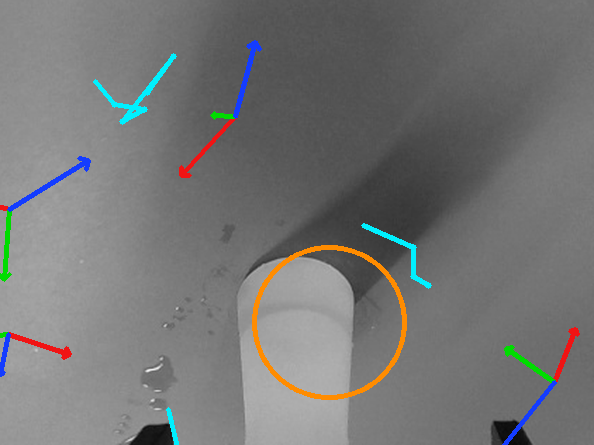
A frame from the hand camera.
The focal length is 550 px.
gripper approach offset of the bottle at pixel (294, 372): 0.095 metres.
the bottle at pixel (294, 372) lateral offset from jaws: 0.025 metres to the left.
